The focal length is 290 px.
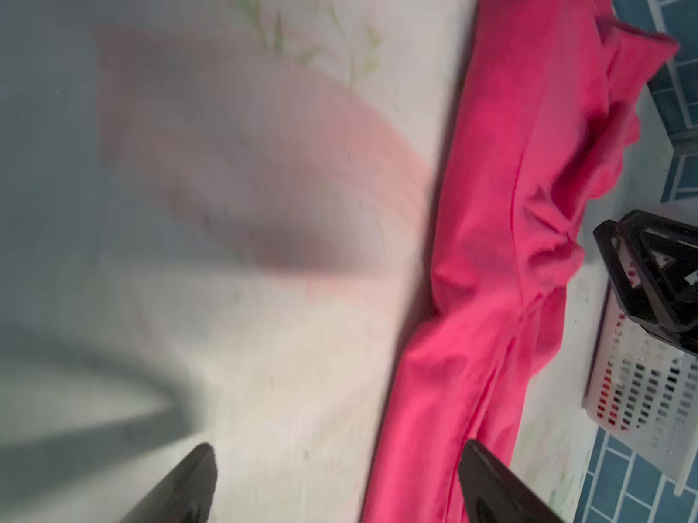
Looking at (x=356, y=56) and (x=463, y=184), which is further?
(x=463, y=184)

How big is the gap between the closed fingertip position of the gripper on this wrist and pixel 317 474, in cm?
6.0

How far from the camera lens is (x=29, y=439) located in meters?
0.07

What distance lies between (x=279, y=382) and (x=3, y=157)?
0.10 metres

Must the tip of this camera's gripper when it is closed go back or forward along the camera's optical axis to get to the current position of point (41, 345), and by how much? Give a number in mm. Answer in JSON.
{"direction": "back", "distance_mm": 19}

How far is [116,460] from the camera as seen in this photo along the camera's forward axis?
3.29 inches

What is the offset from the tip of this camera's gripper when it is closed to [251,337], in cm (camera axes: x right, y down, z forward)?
(-3.2, -3.1, 1.6)

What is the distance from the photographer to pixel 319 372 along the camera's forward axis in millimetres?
128

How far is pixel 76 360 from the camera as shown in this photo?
0.249ft

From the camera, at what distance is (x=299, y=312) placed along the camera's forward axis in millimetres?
118

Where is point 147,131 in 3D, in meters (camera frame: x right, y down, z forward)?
(-0.056, -0.033, 0.081)

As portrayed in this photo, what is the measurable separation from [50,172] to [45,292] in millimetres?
28

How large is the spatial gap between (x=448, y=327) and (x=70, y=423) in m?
0.15

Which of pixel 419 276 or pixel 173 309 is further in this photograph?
pixel 419 276

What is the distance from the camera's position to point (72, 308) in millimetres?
74

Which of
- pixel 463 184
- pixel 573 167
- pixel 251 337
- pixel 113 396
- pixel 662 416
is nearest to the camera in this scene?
pixel 113 396

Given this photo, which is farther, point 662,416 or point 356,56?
point 662,416

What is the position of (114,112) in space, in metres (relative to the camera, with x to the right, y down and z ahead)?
(-0.061, -0.036, 0.076)

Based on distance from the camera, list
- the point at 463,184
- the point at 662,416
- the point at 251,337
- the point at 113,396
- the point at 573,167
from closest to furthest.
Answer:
the point at 113,396
the point at 251,337
the point at 463,184
the point at 573,167
the point at 662,416

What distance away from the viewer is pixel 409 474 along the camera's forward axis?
16.2 cm

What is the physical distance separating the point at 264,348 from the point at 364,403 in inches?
2.67

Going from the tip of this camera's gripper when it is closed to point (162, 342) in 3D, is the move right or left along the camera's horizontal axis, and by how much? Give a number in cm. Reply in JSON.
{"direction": "left", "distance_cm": 5.4}

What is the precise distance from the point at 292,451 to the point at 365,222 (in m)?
0.10

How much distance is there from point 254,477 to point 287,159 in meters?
0.12

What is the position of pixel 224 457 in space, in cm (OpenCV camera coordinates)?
(-4.8, 7.0, 10.5)

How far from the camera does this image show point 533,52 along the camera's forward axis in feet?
0.50

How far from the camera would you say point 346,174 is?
0.405ft
